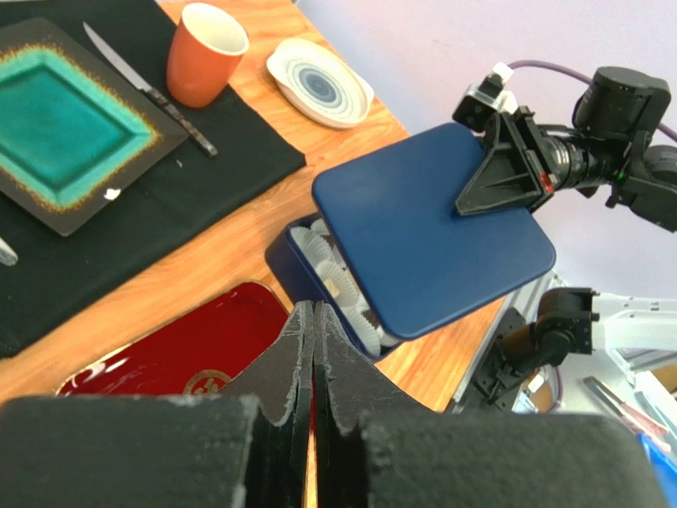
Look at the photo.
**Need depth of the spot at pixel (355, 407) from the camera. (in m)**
Approximately 0.070 meters.

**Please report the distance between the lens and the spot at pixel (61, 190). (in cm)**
42.2 centimeters, roughly.

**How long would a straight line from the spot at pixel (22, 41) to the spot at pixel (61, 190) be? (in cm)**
About 19.9 centimeters.

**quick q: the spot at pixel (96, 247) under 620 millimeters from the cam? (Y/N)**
Y

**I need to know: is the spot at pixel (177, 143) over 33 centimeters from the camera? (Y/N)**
Y

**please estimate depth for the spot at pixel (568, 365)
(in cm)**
Its depth is about 79.4 centimeters.

